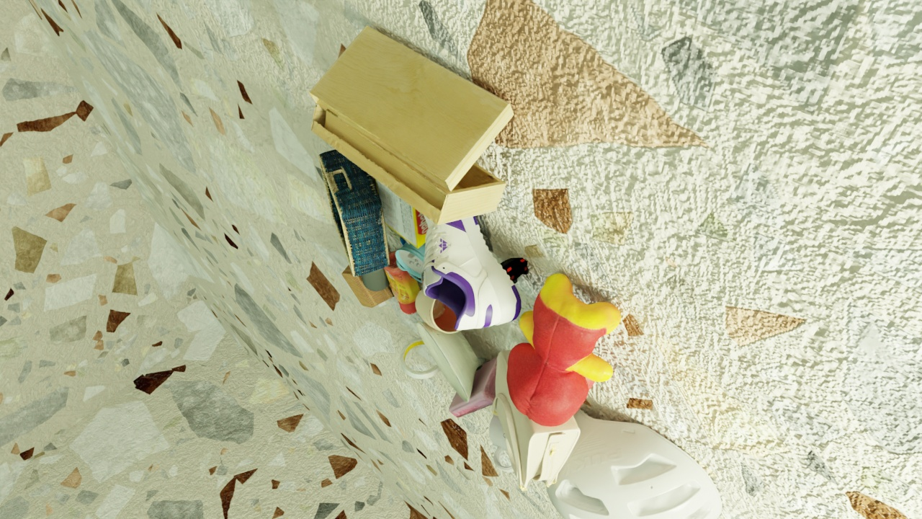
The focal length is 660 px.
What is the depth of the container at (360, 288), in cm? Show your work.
Opposite edges: (343, 271), (392, 297)
Real span ≈ 11.9 cm
Apparent span = sqrt((392 - 343)^2 + (297 - 271)^2) = 55 px
Distance = focal length * real span / apparent span = 660 * 11.9 / 55 = 142.8 cm
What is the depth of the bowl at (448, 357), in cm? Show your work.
Opposite edges: (418, 323), (467, 400)
Real span ≈ 17.0 cm
Apparent span = sqrt((467 - 418)^2 + (400 - 323)^2) = 91 px
Distance = focal length * real span / apparent span = 660 * 17.0 / 91 = 123.3 cm
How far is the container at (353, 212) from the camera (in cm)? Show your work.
Opposite edges: (333, 149), (370, 272)
Real span ≈ 22.0 cm
Apparent span = sqrt((370 - 333)^2 + (272 - 149)^2) = 128 px
Distance = focal length * real span / apparent span = 660 * 22.0 / 128 = 113.4 cm
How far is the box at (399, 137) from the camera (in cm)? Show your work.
Opposite edges: (326, 72), (500, 201)
Real span ≈ 27.8 cm
Apparent span = sqrt((500 - 326)^2 + (201 - 72)^2) = 217 px
Distance = focal length * real span / apparent span = 660 * 27.8 / 217 = 84.6 cm
